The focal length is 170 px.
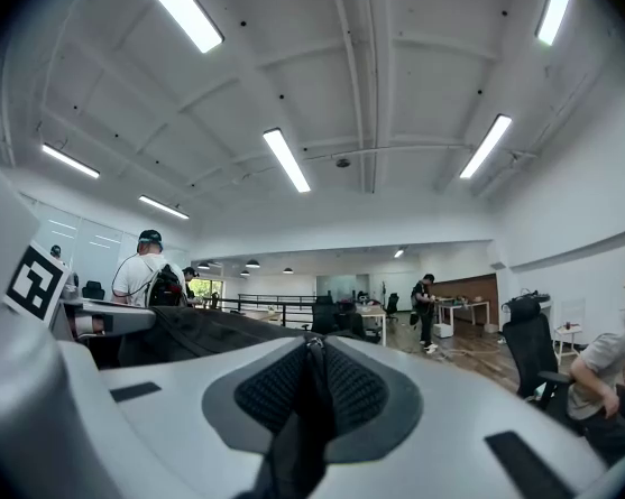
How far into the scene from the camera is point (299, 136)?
8.489 ft

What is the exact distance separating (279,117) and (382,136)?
1.59 metres

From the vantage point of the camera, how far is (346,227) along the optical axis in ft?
12.17

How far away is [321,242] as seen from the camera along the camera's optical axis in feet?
12.36

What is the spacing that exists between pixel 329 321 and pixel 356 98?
356.7cm

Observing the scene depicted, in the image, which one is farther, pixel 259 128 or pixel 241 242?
pixel 241 242

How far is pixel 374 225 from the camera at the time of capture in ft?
11.65

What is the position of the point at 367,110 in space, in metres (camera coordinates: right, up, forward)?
(0.782, 2.046, 1.999)

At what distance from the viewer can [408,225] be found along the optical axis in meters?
3.35

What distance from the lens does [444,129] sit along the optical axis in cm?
194.6

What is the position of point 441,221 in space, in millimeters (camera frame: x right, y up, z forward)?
(2864, 642, 3169)

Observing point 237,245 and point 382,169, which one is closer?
point 382,169

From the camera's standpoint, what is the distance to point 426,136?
2182mm

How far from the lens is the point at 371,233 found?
352.5cm

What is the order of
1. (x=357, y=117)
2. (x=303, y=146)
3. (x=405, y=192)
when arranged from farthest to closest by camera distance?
(x=405, y=192) → (x=303, y=146) → (x=357, y=117)

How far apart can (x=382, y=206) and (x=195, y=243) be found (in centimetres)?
552.0

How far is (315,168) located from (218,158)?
6.713 ft

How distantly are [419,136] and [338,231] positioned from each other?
96.02 inches

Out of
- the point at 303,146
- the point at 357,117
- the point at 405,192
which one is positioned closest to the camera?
the point at 357,117

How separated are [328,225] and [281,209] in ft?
4.38

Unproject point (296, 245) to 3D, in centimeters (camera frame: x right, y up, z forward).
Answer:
(-36.5, 10.4, 390.6)

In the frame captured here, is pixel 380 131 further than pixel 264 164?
No

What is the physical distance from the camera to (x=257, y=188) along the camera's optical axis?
413.9 centimetres
